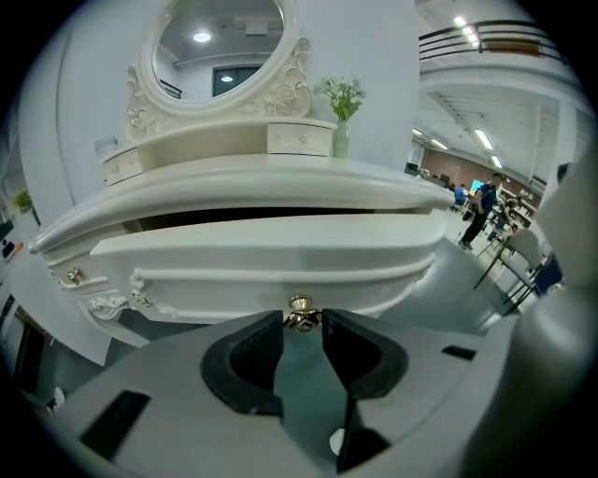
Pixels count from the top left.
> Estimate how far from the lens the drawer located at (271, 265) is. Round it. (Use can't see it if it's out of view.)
9 cm
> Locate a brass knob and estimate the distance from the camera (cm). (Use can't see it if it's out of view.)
(301, 312), 10 cm
